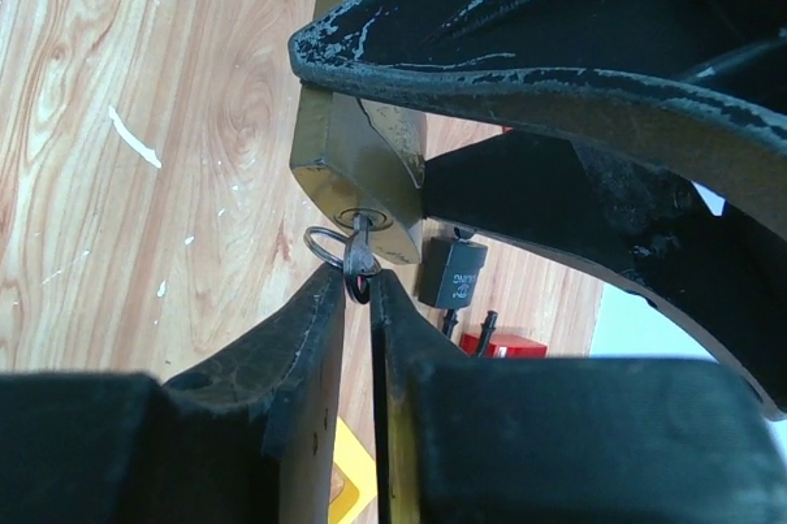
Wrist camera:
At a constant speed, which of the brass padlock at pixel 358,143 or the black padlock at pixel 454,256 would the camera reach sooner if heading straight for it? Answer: The brass padlock
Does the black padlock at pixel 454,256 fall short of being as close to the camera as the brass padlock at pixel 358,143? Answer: Yes
